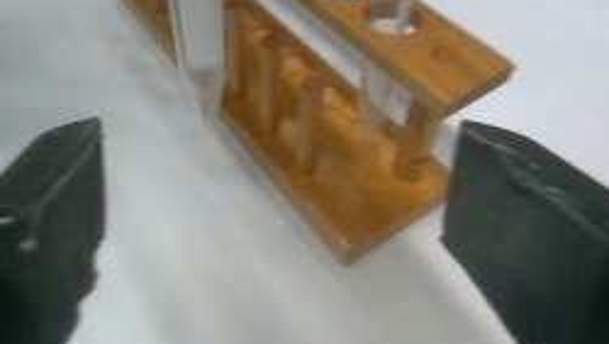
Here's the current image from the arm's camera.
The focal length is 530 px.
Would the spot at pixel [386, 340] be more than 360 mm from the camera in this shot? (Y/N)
N
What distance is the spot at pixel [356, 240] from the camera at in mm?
234 mm from the camera.
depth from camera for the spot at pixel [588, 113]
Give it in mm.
Roughly 310 mm from the viewpoint.
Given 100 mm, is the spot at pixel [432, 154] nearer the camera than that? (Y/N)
N
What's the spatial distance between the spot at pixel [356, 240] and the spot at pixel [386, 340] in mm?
They're about 41 mm apart.
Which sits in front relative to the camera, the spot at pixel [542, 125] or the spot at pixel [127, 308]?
The spot at pixel [127, 308] is the nearer one.
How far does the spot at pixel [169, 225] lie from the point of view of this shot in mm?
248 mm, roughly.
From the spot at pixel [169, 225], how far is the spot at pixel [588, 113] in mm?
232 mm or so.
